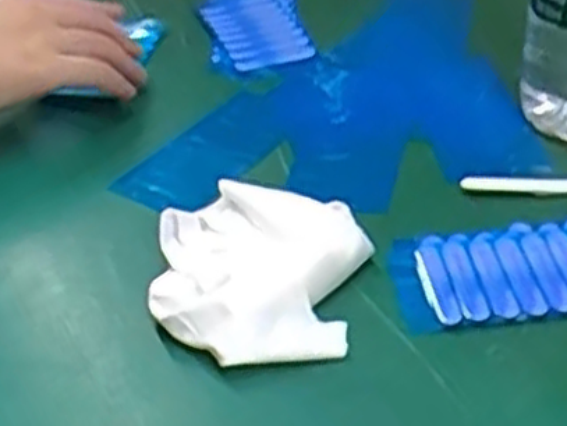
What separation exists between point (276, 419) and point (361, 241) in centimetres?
10.2

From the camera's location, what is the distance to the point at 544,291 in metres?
0.421

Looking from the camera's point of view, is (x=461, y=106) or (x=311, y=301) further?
(x=461, y=106)

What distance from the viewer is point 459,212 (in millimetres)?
472

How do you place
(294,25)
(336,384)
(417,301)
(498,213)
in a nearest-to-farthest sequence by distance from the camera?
(336,384)
(417,301)
(498,213)
(294,25)

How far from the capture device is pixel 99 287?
438mm

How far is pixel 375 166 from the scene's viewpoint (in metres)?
0.516

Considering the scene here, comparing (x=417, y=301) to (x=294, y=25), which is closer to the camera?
(x=417, y=301)

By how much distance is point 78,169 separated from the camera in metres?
0.534

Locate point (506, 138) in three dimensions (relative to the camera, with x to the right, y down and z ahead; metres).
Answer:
(0.119, -0.039, 0.532)

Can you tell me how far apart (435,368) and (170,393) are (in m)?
0.107

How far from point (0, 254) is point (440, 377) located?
22.1cm

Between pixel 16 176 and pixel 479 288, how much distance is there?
26.1cm

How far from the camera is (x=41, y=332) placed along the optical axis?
41.3 cm

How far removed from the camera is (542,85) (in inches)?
20.82

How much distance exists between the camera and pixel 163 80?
2.039ft

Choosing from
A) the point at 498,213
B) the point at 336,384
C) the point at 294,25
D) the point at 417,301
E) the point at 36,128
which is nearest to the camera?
the point at 336,384

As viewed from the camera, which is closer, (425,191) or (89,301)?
(89,301)

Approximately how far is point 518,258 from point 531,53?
0.455 ft

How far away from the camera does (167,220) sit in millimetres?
448

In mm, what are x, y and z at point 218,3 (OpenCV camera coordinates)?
(-46, -145, 677)

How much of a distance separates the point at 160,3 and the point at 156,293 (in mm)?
359

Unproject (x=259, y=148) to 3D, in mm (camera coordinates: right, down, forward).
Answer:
(-13, -35, 533)
